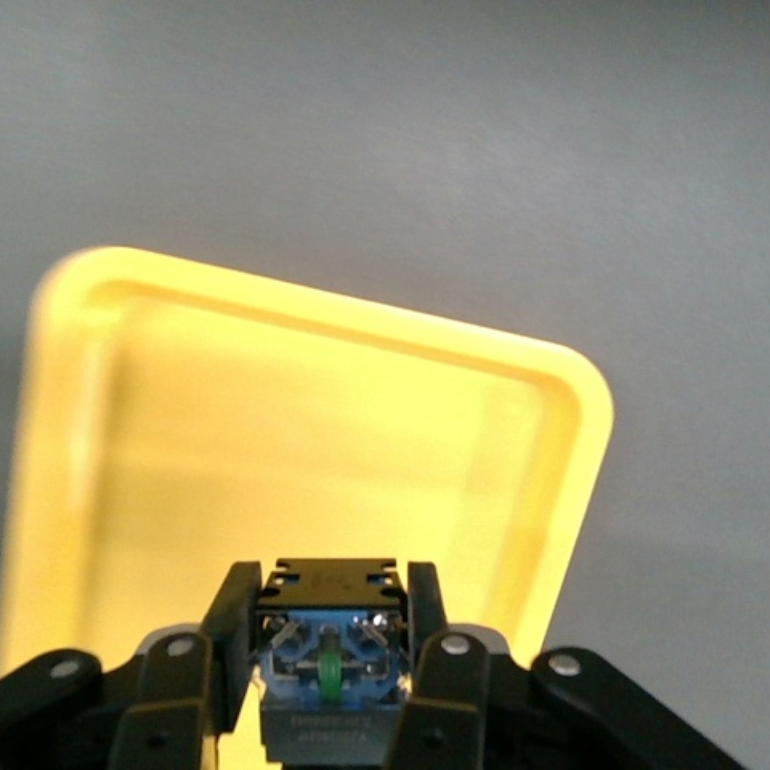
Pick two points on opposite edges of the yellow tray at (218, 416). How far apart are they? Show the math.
Actual size ≈ 26.7 cm
Opposite edges: (16, 455), (580, 520)
Size in pixels = √((580 - 16)² + (520 - 455)²) = 568 px
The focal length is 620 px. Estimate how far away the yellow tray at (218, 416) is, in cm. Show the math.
Depth = focal length · actual size / size in pixels = 620 · 26.7 / 568 = 29.1 cm
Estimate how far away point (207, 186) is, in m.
0.289
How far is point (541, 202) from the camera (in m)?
0.294
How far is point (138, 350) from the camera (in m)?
0.302
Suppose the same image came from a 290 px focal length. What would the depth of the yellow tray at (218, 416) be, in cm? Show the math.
Depth = focal length · actual size / size in pixels = 290 · 26.7 / 568 = 13.6 cm
